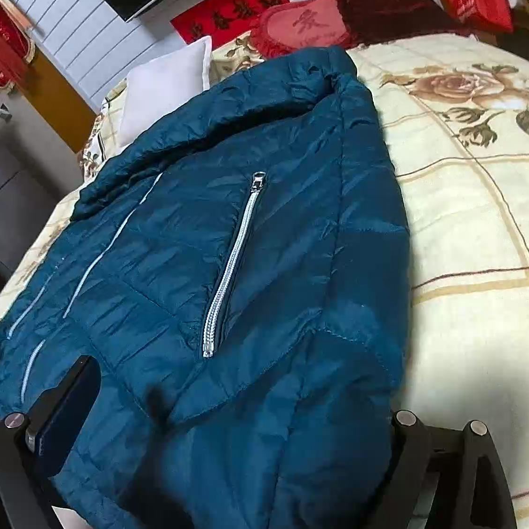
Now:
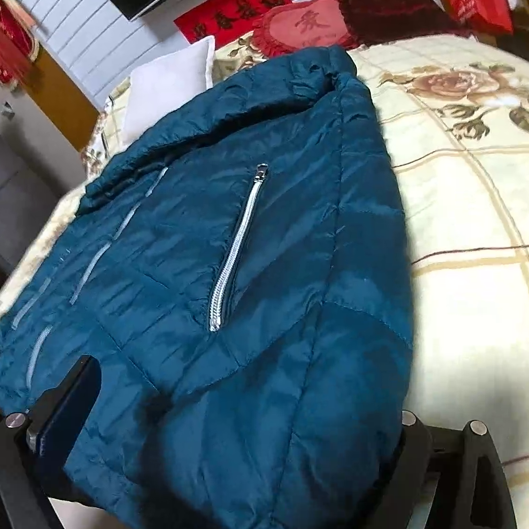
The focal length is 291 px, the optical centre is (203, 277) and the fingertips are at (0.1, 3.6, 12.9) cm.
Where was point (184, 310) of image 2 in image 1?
[176, 333]
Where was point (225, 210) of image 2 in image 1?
[220, 222]
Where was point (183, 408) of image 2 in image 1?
[173, 438]
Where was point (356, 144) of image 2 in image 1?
[358, 153]
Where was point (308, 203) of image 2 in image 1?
[307, 218]
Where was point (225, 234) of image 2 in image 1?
[220, 249]
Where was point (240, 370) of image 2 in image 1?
[229, 402]
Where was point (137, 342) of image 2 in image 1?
[129, 364]
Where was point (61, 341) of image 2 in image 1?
[54, 358]
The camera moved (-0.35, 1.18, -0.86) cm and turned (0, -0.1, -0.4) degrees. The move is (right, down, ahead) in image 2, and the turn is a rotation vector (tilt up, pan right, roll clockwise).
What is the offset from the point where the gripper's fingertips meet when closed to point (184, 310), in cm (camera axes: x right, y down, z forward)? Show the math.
Match in image 1: (176, 333)
Lens distortion: small
Without the rotation = (176, 333) rotated by (0, 0.1, 0.4) degrees = (176, 333)
Shift in y = 333 − 310 = 23 px
Pixels from centre = 333 − 277 = 56 px
Depth = (focal length × move down − pixels from centre × move ahead) / shift = (291 × 1.18 − 56 × (-0.86)) / 23 = (343.38 − (-48.16)) / 23 = 391.54 / 23 = 17.0 cm
Right of the camera = (x − centre x) × depth / focal length = (184 − 203) × 17.0 / 291 = -1.1 cm
Down from the camera = (y − centre y) × depth / focal length = (310 − 277) × 17.0 / 291 = 1.9 cm
Offset = (right, down, depth) − fingertips = (-1.1, 1.9, 17.0) − (0.1, 3.6, 12.9) = (-1.2, -1.7, 4.1) cm
If I closed now, would that point be between the fingertips? no
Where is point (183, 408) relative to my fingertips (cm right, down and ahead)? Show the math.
Match in image 1: (173, 438)
Lens distortion: too large to triangulate
Depth ≈ 11.1 cm
Right of the camera ≈ -0.8 cm
Down from the camera ≈ 5.4 cm
Offset = (right, down, depth) − fingertips = (-0.8, 5.4, 11.1) − (0.1, 3.6, 12.9) = (-0.9, 1.8, -1.8) cm
If I closed now, would that point be between the fingertips? maybe
